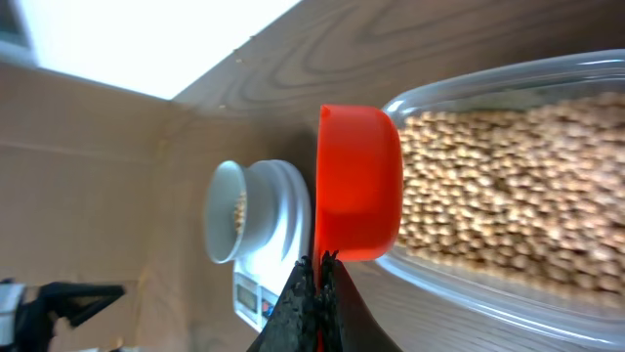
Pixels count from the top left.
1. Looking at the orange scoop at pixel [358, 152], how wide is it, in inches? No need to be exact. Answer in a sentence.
A gripper closing on the orange scoop at pixel [358, 152] needs an opening of about 1 inch.
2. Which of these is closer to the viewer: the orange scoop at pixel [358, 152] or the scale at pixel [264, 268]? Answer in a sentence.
Between the orange scoop at pixel [358, 152] and the scale at pixel [264, 268], the one more in the foreground is the orange scoop.
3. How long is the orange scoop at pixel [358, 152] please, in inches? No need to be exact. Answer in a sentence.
The estimate for the length of the orange scoop at pixel [358, 152] is 2 inches.
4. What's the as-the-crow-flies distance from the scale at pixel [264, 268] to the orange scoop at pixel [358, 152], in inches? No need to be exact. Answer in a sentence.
The vector from the scale at pixel [264, 268] to the orange scoop at pixel [358, 152] has a length of 12 inches.
